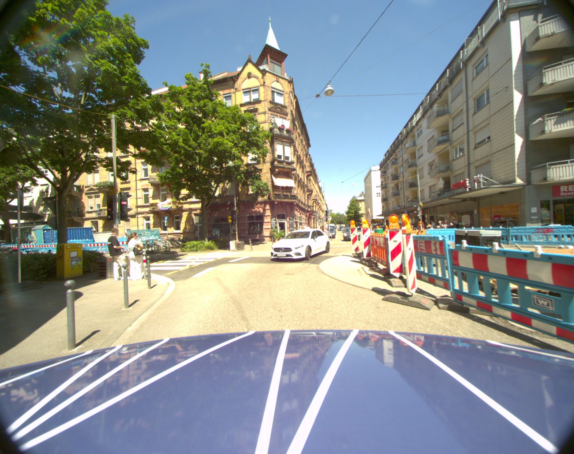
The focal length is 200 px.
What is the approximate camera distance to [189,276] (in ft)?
25.3

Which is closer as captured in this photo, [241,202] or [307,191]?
[241,202]

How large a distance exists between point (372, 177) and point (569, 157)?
174 ft

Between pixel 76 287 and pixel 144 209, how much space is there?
2288cm

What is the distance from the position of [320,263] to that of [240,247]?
28.8 feet

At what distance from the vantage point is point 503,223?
13715 mm

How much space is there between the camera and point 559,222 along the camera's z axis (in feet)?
38.3

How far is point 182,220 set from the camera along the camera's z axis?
963 inches

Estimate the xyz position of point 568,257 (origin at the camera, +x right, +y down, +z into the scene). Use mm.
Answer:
(10381, 1033, 7456)

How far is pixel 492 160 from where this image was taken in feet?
48.7

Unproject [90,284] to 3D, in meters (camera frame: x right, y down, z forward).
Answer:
(-6.77, 1.89, 6.90)

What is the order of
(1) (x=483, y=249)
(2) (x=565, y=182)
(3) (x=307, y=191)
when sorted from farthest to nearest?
(3) (x=307, y=191) > (2) (x=565, y=182) > (1) (x=483, y=249)

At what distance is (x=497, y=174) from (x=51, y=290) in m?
24.3

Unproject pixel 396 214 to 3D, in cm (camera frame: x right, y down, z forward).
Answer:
(2152, -302, 4011)

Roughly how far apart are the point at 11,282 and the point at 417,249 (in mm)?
11743

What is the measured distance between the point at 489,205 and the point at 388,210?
2747cm

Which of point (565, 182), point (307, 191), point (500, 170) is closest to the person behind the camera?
point (565, 182)

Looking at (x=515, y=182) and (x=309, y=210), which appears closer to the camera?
(x=515, y=182)

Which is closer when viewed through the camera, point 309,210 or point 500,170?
point 500,170

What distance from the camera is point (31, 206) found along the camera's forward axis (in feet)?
102

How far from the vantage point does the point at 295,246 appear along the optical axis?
9.15 meters

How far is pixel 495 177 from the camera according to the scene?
14.4m

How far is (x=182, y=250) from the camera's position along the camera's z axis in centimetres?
1624
